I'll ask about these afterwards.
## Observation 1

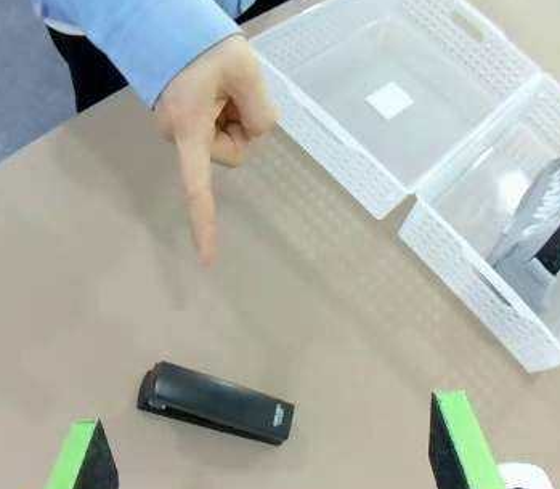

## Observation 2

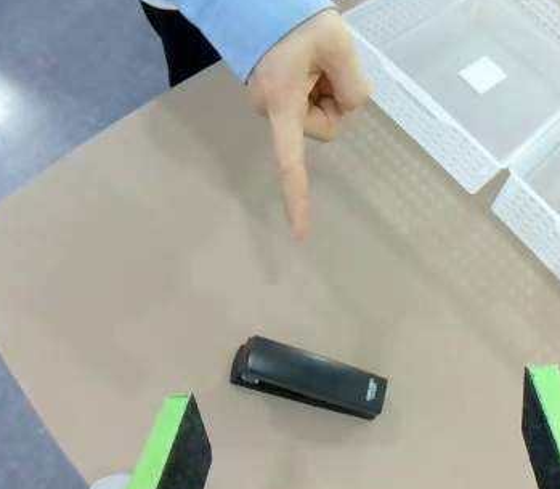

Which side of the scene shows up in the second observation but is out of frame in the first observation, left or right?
Left.

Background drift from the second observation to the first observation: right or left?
Left.

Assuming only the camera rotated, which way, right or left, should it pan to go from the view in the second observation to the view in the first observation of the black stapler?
Right.

